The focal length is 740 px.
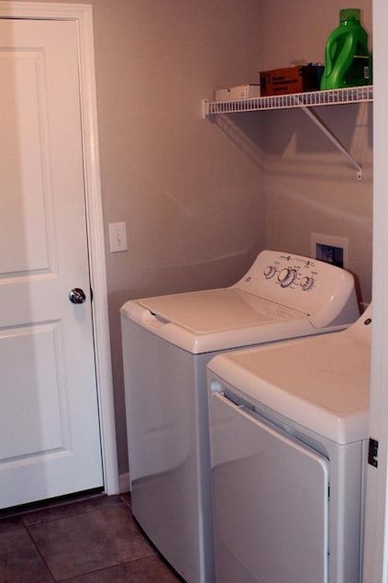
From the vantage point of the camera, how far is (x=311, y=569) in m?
1.75

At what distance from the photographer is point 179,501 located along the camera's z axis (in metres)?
2.56

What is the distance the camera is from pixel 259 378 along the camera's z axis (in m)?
1.95

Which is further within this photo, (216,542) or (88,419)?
(88,419)

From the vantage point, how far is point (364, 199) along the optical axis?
2.74 m

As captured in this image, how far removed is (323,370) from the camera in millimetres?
2002

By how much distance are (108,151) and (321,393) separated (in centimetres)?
164

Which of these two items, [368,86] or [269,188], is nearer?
[368,86]

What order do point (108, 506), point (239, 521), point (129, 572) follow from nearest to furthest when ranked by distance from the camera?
point (239, 521)
point (129, 572)
point (108, 506)

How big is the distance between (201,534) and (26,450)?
1027 millimetres

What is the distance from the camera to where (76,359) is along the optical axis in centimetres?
316

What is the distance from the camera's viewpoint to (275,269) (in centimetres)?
296

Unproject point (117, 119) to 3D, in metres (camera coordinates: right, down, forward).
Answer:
(-0.32, -0.71, 3.05)

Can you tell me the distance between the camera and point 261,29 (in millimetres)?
3289

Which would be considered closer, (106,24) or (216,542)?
(216,542)

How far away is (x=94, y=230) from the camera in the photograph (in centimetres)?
308

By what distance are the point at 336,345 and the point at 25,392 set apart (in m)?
1.44

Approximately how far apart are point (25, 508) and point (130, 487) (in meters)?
0.49

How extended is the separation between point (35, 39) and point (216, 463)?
179 cm

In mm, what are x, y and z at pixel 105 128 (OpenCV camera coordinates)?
(-367, -671, 3033)

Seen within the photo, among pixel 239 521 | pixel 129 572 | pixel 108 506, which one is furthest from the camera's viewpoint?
pixel 108 506

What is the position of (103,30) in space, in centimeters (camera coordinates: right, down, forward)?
(-37, -106, 297)

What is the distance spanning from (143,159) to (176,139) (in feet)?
0.58
